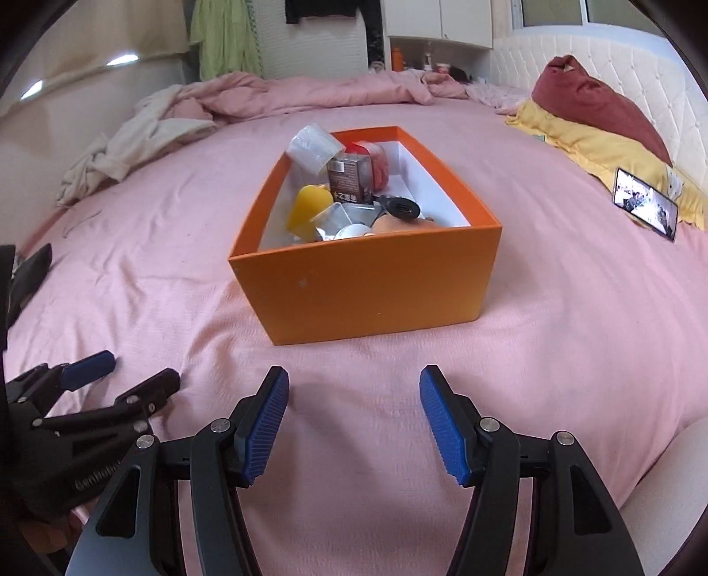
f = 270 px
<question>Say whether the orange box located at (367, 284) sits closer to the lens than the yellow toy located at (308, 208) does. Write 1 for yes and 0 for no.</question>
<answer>1</answer>
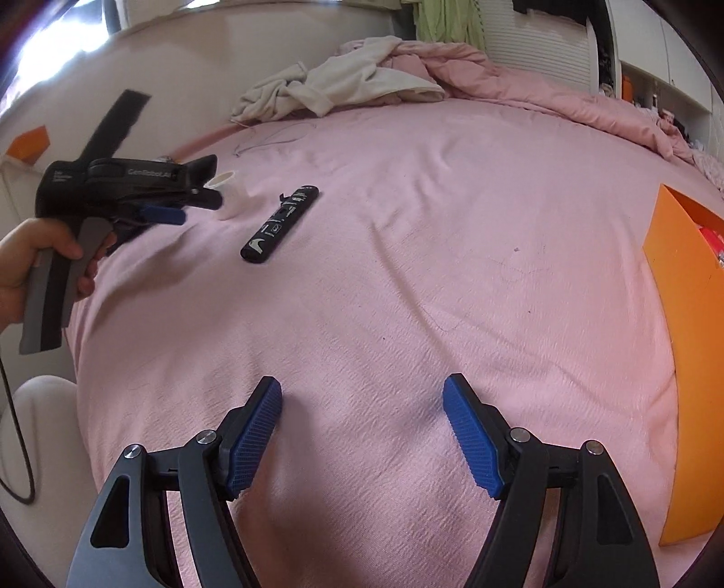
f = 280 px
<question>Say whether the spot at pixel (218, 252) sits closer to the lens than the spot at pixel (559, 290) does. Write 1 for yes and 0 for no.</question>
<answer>0</answer>
